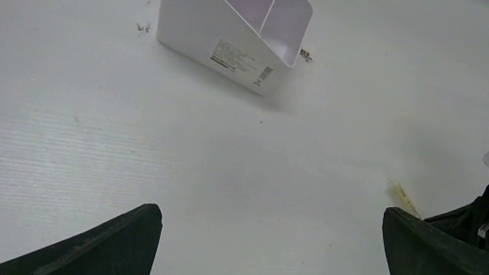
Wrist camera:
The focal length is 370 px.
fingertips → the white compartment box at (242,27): 0.24 m
